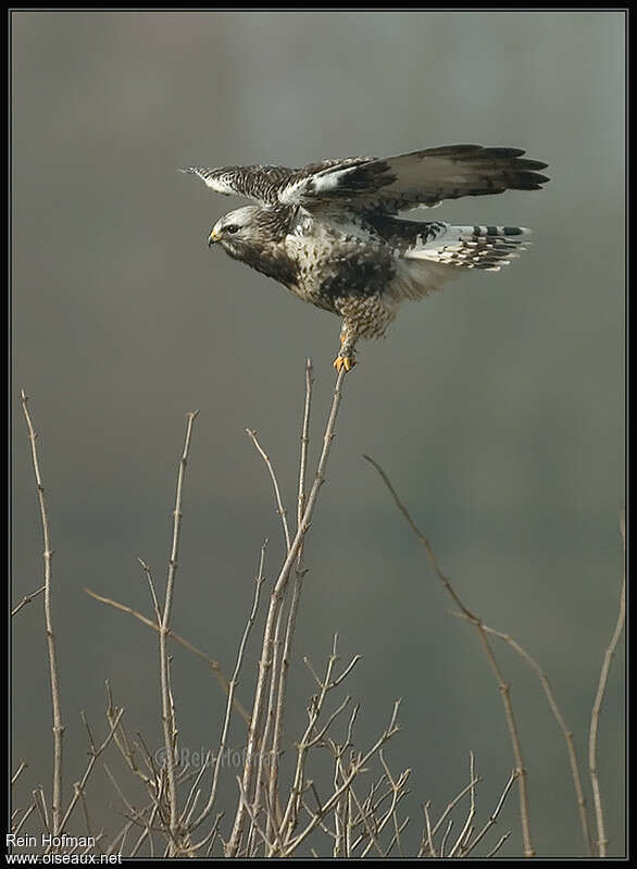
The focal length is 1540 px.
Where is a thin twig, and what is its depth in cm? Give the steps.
Pixel: (275, 617)
Edges: (226, 852), (344, 369)
Apparent size = sqrt((344 - 226)**2 + (852 - 369)**2) = 497 px
Real size ~ 68.3 cm
Depth = focal length * real size / apparent size = 1540 * 68.3 / 497 = 211.6 cm
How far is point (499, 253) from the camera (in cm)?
275.3
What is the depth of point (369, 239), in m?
2.799
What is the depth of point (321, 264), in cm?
279.5
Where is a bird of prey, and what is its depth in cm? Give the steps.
Pixel: (364, 226)
Edges: (211, 243), (540, 187)
Apparent size = sqrt((540 - 211)**2 + (243 - 187)**2) = 334 px
Real size ~ 60.6 cm
Depth = focal length * real size / apparent size = 1540 * 60.6 / 334 = 279.4 cm
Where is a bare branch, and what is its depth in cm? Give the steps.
Pixel: (49, 624)
Edges: (23, 389), (59, 830)
Apparent size = sqrt((59 - 23)**2 + (830 - 389)**2) = 442 px
Real size ~ 60.2 cm
Depth = focal length * real size / apparent size = 1540 * 60.2 / 442 = 209.7 cm
